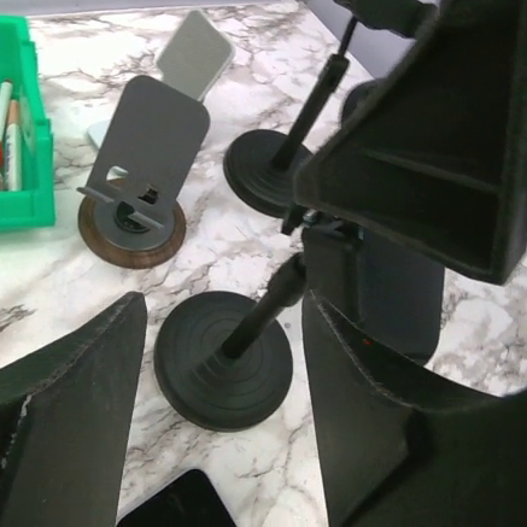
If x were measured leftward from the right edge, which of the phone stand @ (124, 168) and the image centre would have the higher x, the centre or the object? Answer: the object
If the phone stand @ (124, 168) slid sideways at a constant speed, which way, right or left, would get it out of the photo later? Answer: right
